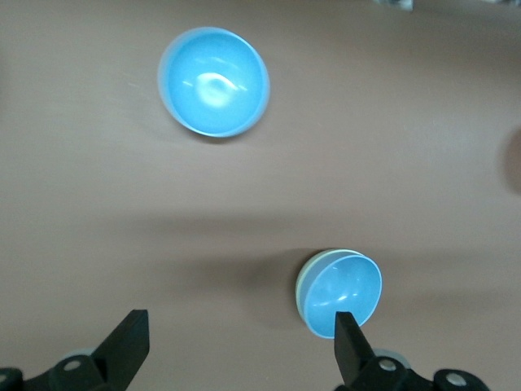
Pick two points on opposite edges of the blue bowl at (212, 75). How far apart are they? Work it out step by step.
Real size ~ 13.7 cm
Edge pixels: (177, 119), (251, 45)
Apparent size = sqrt((251 - 177)**2 + (119 - 45)**2) = 105 px
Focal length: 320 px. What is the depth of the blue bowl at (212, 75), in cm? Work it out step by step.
Distance = focal length * real size / apparent size = 320 * 13.7 / 105 = 41.8 cm
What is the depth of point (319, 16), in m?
0.470
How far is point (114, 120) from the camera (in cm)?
42.9
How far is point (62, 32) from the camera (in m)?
0.405
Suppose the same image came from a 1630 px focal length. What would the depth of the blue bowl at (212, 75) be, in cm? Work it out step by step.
Distance = focal length * real size / apparent size = 1630 * 13.7 / 105 = 212.7 cm
